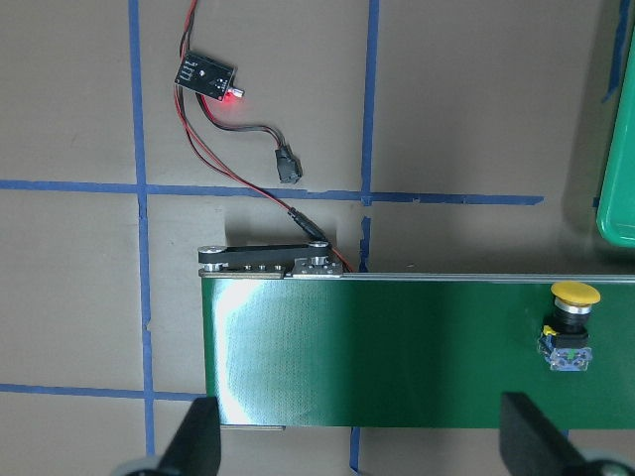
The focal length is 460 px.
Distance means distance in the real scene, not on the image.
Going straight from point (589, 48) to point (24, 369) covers 0.705 m.
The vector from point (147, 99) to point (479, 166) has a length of 0.351 m.
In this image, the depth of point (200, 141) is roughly 0.479 m.
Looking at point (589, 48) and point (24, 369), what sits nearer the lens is point (589, 48).
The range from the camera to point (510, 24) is 0.451 m.
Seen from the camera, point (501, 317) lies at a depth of 0.428 m.
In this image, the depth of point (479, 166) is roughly 0.476 m.
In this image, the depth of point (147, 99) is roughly 0.473 m.
